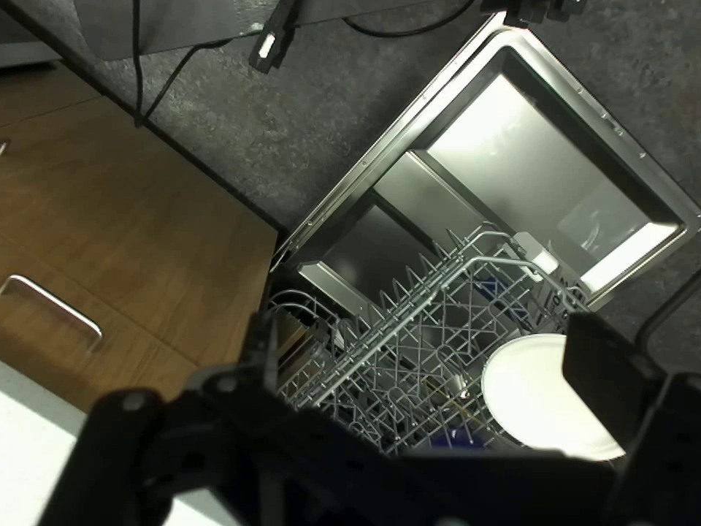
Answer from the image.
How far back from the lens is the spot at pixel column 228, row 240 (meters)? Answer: ~0.989 m
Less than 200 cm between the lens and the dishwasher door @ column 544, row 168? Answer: yes
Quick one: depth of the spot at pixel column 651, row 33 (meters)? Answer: ~1.158 m
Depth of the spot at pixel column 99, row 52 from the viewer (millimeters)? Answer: ~449 mm
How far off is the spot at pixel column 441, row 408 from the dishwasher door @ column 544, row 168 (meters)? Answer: ~0.532 m
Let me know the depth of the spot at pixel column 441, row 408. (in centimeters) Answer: ~79.1 cm
